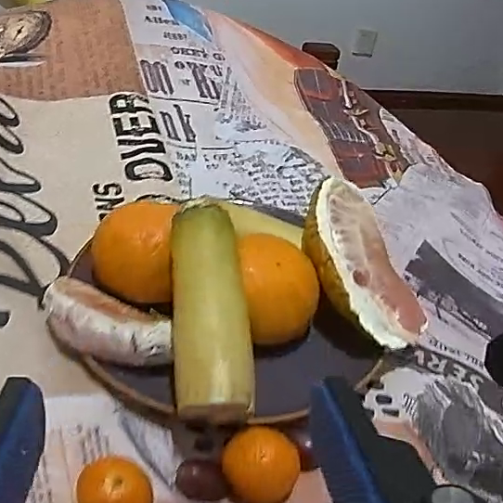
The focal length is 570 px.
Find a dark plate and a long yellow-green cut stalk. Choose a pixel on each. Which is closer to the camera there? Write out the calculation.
Dark plate: pixel (336, 347), depth ≈ 31.7 cm
Long yellow-green cut stalk: pixel (212, 330), depth ≈ 24.9 cm
Compare the depths: 24.9 < 31.7
Closer to the camera: long yellow-green cut stalk
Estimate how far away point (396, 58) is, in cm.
185.5
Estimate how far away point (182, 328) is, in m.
0.25
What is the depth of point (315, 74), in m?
0.67
